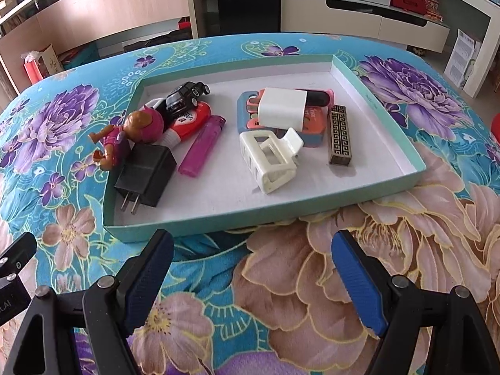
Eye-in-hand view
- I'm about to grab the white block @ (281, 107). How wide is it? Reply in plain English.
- The white block @ (281, 107) measures 4.1 cm across.
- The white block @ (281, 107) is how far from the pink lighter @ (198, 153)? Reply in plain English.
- The segment joining the pink lighter @ (198, 153) and the white block @ (281, 107) has a length of 9.2 cm.
